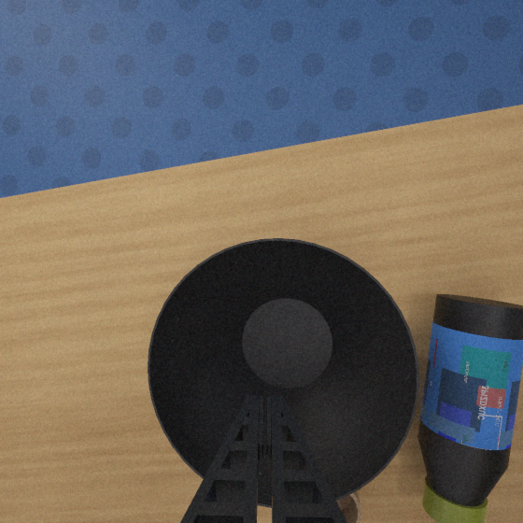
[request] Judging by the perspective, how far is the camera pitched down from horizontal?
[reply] 82°
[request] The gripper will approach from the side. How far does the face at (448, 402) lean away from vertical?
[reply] 46°
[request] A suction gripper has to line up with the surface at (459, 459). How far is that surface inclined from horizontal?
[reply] 22°
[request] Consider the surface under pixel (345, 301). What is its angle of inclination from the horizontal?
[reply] 56°
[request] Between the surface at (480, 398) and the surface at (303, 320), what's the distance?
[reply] 0.10 m
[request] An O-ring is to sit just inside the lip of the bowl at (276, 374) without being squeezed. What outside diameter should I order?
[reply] 0.12 m
